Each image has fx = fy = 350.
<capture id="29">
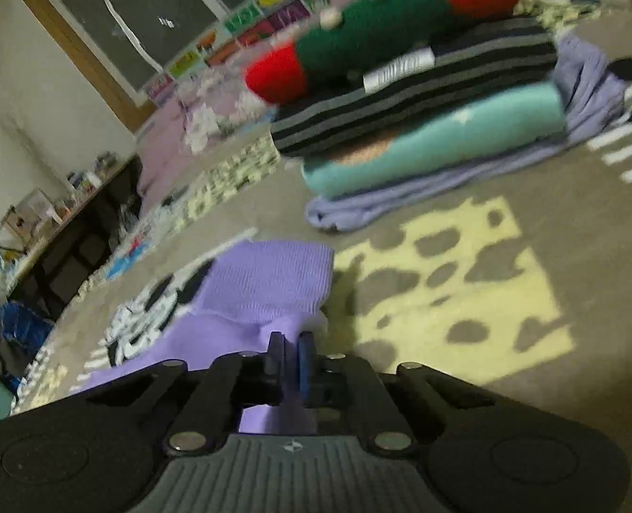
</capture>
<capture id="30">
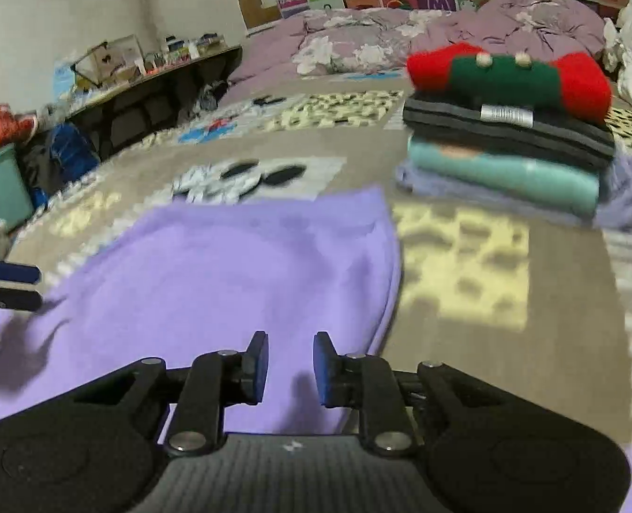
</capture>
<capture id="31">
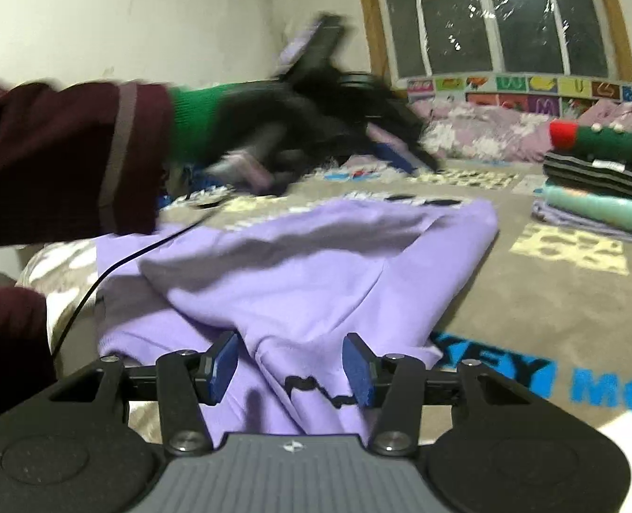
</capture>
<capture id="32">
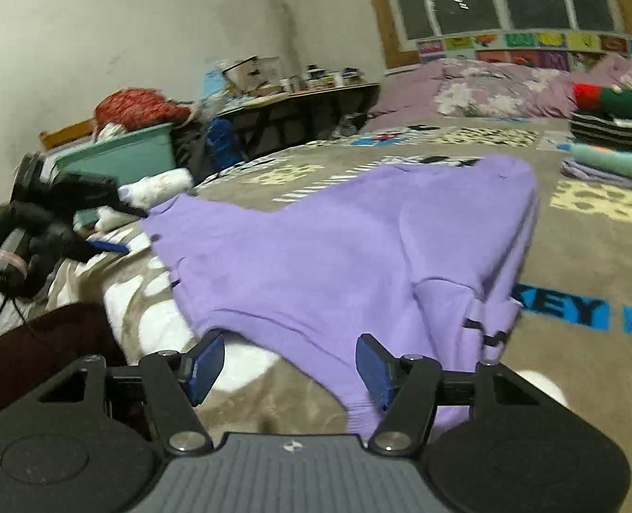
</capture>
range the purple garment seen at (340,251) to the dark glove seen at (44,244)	0.32 m
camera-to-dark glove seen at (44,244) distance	0.30 m
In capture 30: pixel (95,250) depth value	0.39 m
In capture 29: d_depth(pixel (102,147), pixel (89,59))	0.31 m
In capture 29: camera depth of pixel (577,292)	0.12 m
